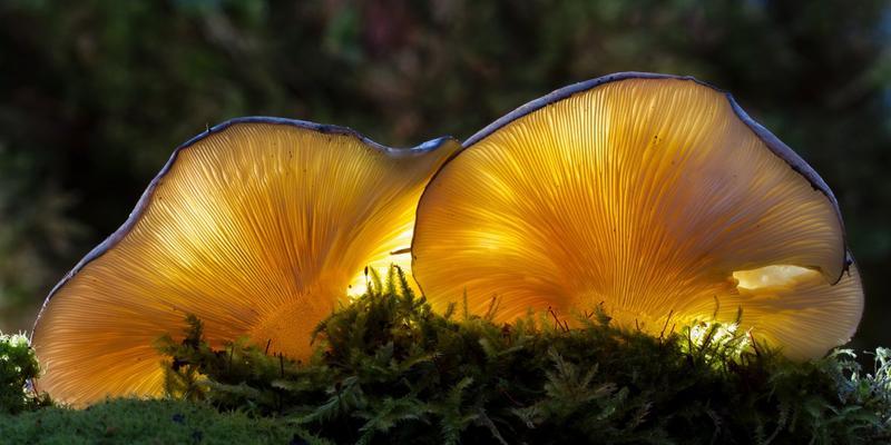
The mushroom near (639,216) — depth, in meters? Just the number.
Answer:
0.163
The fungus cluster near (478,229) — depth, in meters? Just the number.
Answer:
0.171
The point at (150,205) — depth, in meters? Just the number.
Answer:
0.161
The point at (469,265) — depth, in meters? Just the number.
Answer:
0.174
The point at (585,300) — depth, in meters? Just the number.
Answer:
0.170
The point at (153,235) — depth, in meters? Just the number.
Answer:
0.163
